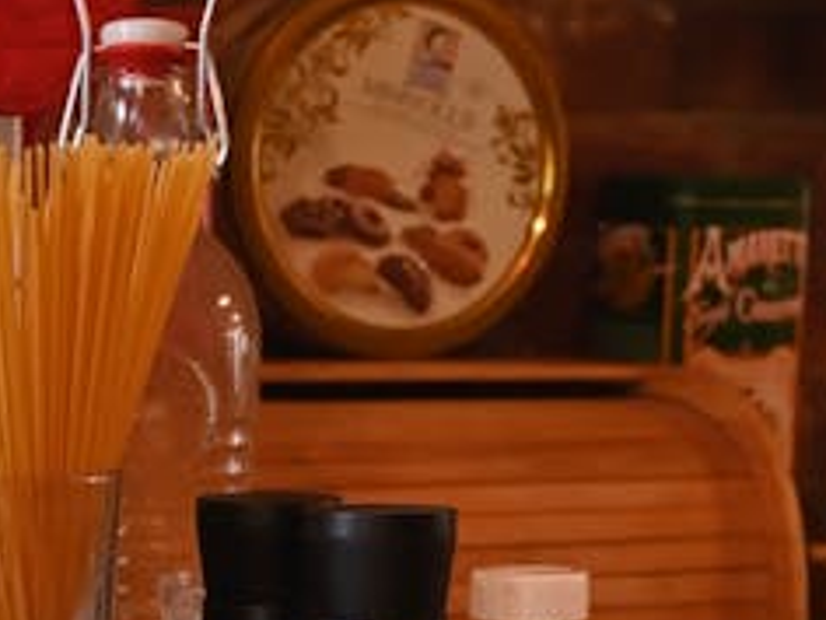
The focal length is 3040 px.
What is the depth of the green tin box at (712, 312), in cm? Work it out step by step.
Edges: (789, 180), (789, 452)
Physical span ~ 21.4 cm
Apparent span = 452 - 180 = 272 px
Depth = focal length * physical span / apparent span = 3040 * 21.4 / 272 = 239.2 cm
